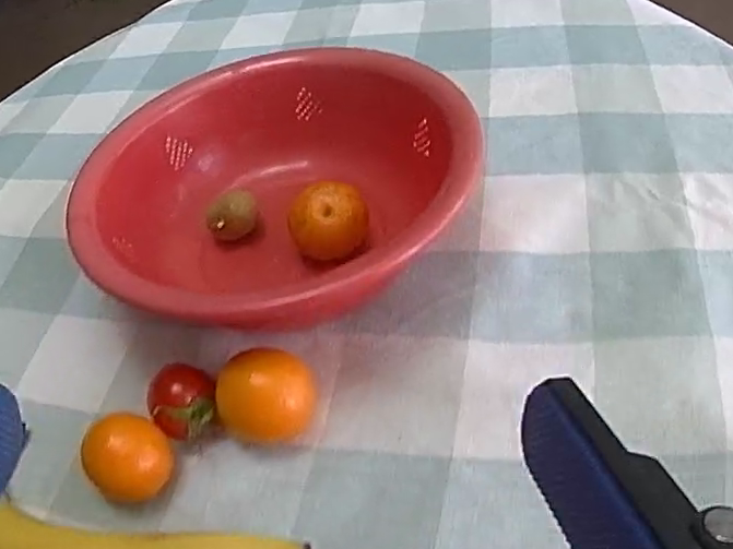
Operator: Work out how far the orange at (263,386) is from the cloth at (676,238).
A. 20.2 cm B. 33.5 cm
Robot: A
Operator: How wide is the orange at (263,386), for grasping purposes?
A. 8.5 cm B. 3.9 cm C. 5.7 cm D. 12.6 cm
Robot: B
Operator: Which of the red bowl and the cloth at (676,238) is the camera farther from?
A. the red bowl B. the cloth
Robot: A
